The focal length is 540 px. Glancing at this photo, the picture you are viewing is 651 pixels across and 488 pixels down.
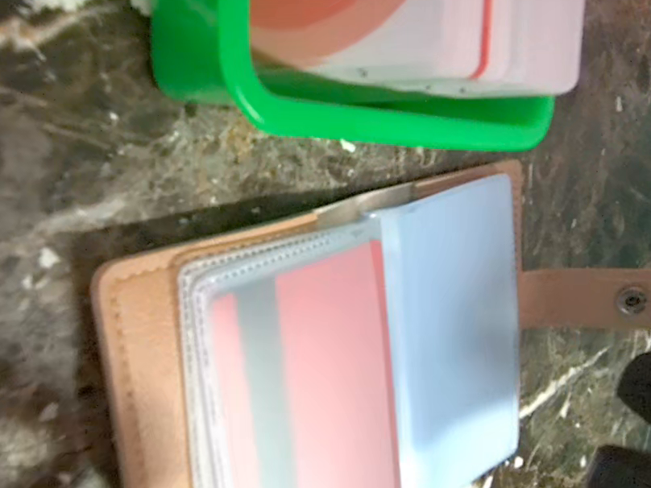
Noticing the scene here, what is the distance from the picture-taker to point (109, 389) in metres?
0.100

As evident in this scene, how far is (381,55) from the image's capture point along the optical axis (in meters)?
0.099

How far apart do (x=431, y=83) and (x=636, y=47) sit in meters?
0.212

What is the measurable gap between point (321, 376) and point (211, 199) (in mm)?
50

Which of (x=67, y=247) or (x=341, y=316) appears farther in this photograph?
(x=341, y=316)

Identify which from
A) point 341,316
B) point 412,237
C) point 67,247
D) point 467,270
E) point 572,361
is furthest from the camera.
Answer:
point 572,361

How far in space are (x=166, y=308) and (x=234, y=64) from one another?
1.95 inches

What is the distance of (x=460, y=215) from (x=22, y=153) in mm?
130

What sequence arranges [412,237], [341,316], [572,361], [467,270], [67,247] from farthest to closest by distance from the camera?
[572,361]
[467,270]
[412,237]
[341,316]
[67,247]

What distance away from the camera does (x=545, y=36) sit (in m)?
0.123

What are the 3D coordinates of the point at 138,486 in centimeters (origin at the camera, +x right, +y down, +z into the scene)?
(-3.8, 4.6, 10.4)

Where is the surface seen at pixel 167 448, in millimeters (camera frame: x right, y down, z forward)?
(-33, 40, 108)

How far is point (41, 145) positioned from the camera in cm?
9.2

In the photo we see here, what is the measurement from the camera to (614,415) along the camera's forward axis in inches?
11.94

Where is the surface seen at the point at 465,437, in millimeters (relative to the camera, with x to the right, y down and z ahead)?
(46, 62, 193)

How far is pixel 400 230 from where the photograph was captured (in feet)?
0.514

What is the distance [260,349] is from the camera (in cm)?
12.2

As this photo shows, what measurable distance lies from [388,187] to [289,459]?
0.076 m

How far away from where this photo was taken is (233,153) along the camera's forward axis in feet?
0.401

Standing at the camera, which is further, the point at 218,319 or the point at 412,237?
the point at 412,237

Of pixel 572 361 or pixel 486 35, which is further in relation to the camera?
pixel 572 361

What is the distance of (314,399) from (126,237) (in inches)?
2.39

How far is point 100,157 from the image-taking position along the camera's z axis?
0.100 meters
